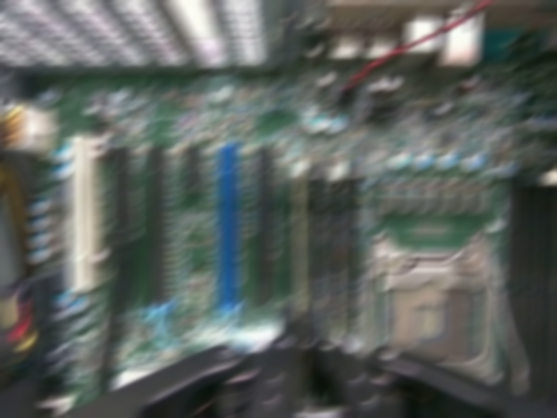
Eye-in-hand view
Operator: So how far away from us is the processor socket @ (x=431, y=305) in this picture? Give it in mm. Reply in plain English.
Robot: 198 millimetres, roughly.
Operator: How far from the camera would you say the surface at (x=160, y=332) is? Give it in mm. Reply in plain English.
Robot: It's roughly 189 millimetres from the lens.
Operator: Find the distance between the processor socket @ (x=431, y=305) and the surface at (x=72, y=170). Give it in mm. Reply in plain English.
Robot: approx 215 millimetres
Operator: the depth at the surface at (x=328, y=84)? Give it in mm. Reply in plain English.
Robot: I'd estimate 186 millimetres.
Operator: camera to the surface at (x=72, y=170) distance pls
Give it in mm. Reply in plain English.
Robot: Looks like 185 millimetres.
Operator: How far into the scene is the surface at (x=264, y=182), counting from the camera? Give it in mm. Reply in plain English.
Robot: Around 194 millimetres.
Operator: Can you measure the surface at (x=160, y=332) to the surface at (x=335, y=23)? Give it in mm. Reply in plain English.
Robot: It comes to 189 millimetres.
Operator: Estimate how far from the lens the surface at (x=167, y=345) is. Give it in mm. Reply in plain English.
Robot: Roughly 186 millimetres from the viewpoint.
